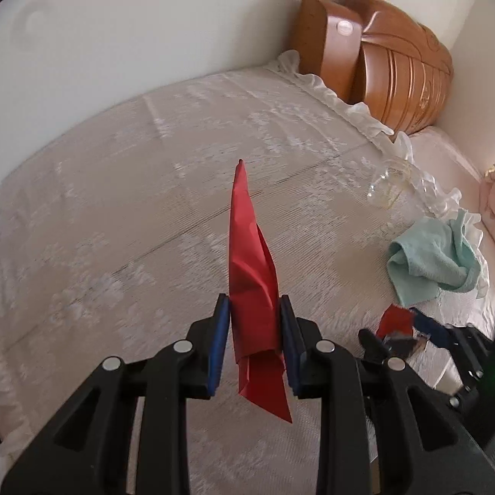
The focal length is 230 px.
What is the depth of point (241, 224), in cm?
13.0
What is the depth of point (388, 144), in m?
0.307
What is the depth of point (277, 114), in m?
0.307
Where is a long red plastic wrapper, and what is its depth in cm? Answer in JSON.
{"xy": [251, 274], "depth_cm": 11.9}
